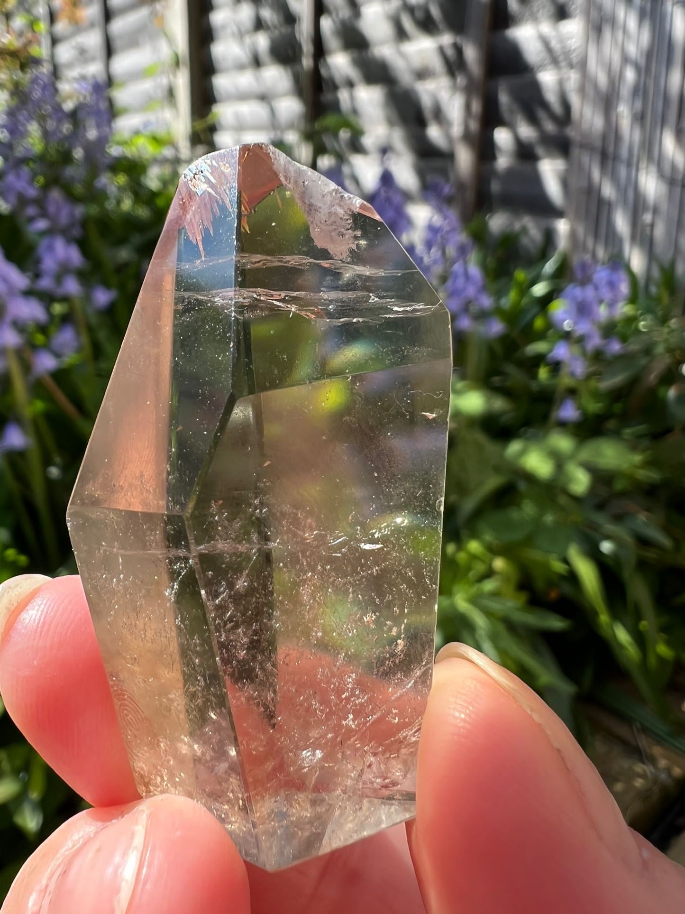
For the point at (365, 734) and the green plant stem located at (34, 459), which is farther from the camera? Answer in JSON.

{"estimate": "green plant stem located at (34, 459)"}

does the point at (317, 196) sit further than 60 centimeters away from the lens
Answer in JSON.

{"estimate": false}

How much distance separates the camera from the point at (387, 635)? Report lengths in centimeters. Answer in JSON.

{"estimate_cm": 23.6}

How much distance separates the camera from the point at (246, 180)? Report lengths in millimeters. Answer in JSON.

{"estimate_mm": 225}

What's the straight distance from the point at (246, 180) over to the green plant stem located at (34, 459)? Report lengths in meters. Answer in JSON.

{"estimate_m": 0.192}

